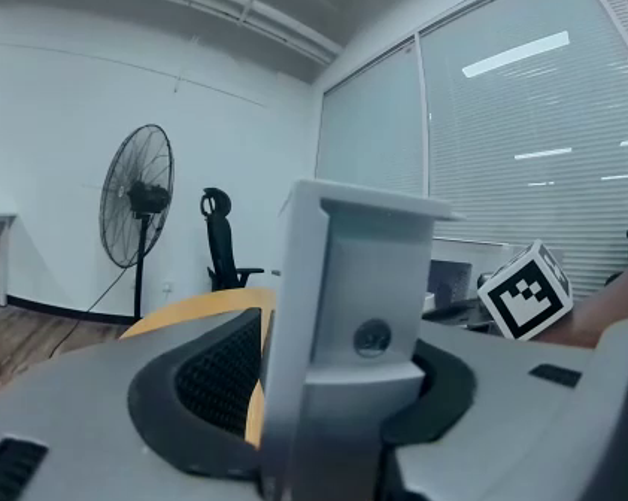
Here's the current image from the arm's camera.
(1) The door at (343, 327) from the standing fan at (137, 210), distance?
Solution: 1324 mm.
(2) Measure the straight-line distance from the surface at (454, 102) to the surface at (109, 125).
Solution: 2354 mm.
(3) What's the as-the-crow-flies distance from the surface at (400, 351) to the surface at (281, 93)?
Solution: 2419 mm.
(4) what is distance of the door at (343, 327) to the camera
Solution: 67 mm.
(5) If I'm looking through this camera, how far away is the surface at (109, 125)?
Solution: 1154 mm.
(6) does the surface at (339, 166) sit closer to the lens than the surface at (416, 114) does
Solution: Nope.
